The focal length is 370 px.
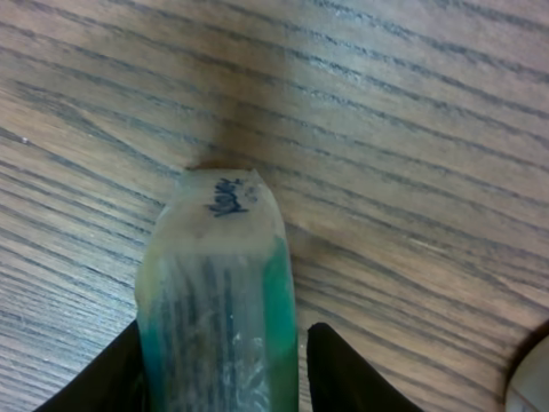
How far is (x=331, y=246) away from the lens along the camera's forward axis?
0.117 metres

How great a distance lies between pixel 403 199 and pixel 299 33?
5.6 centimetres

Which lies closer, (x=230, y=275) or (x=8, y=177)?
(x=230, y=275)

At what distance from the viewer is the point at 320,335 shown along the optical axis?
8.6cm

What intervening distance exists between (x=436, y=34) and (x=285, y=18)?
40 mm

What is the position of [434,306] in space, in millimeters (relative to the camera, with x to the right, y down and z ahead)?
(52, 33, 126)

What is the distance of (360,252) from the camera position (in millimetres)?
118

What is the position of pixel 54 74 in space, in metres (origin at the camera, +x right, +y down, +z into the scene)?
(-0.060, -0.036, 0.096)

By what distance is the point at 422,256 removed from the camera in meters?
0.120

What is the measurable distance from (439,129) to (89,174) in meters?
0.101

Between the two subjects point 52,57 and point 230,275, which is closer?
point 230,275

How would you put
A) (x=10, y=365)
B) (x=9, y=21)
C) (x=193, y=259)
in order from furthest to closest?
(x=10, y=365) → (x=9, y=21) → (x=193, y=259)

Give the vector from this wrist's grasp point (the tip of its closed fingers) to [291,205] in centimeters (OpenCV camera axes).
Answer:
(1.3, -3.5, 1.7)

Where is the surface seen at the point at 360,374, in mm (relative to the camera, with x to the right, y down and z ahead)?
(15, 30, 68)

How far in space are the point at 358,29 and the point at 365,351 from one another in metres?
0.101

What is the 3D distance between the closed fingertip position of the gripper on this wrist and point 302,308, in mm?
33

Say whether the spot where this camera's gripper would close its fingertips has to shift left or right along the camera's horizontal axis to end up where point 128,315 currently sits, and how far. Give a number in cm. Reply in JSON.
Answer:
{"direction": "left", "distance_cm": 3.9}

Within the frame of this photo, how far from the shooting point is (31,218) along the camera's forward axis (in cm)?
10.7

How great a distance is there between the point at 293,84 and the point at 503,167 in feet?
0.217

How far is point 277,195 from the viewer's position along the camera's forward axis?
110 millimetres

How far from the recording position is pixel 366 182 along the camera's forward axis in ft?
0.365

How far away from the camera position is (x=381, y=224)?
0.379 ft

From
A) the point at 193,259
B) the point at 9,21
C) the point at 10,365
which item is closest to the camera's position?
the point at 193,259

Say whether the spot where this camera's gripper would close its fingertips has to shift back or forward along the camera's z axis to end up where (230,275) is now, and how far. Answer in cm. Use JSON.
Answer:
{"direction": "back", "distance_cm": 2.6}

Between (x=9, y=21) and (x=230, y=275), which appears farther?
(x=9, y=21)

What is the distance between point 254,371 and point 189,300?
0.019m

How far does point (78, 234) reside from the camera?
10.9 cm
